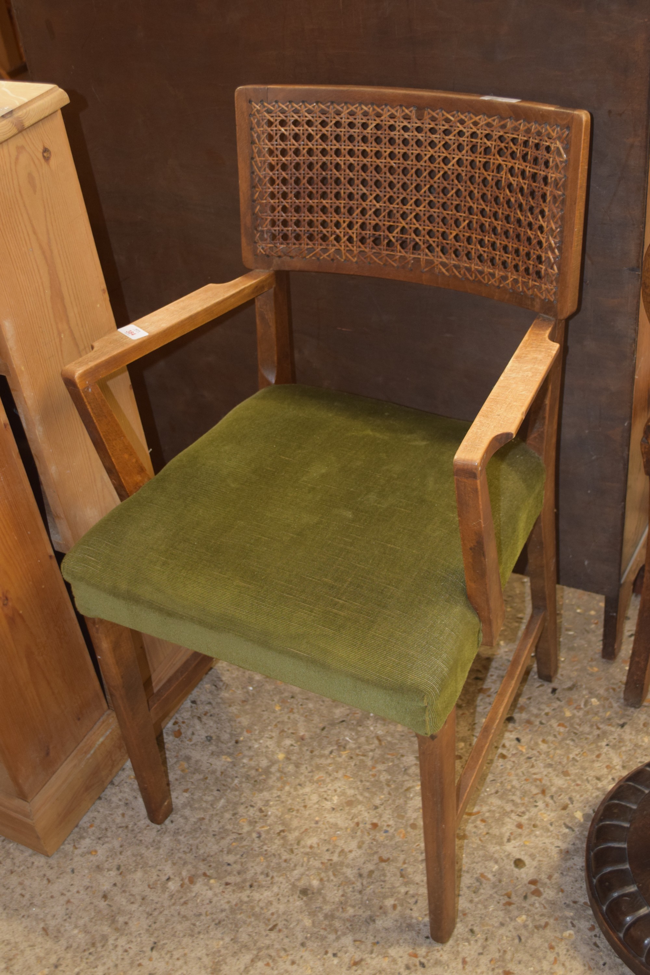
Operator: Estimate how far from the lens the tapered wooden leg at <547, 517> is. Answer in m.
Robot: approximately 1.76 m
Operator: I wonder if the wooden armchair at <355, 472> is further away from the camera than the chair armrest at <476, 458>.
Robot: yes
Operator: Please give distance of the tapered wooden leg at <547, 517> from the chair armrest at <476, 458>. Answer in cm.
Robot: approximately 42 cm
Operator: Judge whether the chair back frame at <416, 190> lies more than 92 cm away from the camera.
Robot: yes
